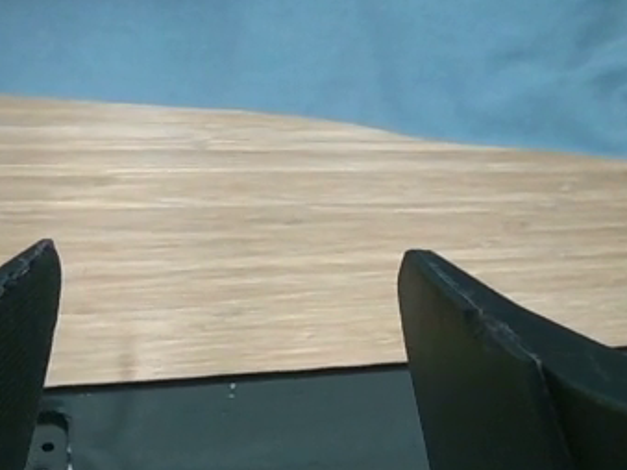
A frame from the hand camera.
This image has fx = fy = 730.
<question>Less than 300 millimeters between the lens and the t-shirt located at (215, 0)?</question>
<answer>Yes</answer>
<question>What is the depth value of the black base plate located at (233, 417)? A rough figure will do.</question>
<answer>398 millimeters</answer>
<question>Nearer to camera: the spot at (407, 461), or the spot at (86, 202)?</question>
<answer>The spot at (86, 202)</answer>
<question>How much larger is the depth of the spot at (624, 271) than that of the spot at (182, 17)? A rough figure will do.</question>
<answer>177 millimeters</answer>
